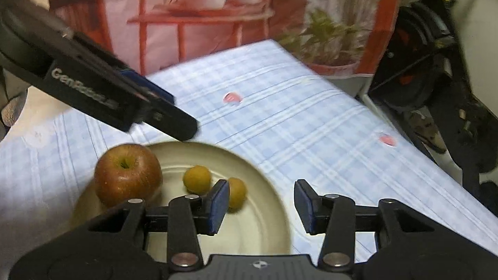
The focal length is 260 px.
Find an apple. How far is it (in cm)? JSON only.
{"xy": [128, 171], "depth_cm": 18.0}
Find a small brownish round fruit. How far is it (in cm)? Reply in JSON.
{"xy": [197, 178], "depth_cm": 22.0}
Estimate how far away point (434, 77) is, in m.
0.814
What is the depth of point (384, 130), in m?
0.334
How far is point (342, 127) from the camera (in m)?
0.328
